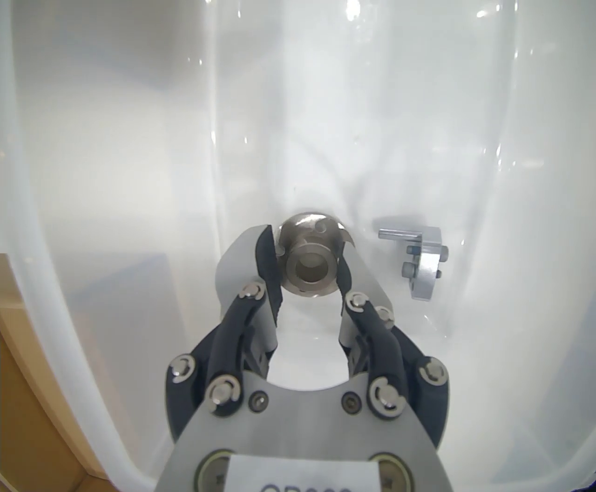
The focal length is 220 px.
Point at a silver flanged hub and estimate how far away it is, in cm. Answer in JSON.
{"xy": [309, 241], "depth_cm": 12.9}
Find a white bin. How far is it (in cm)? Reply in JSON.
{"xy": [158, 128], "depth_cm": 12.4}
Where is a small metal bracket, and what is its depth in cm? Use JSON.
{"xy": [427, 250], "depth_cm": 12.4}
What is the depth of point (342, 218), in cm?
13.7
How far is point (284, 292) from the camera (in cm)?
15.4
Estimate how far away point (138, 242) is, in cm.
14.4
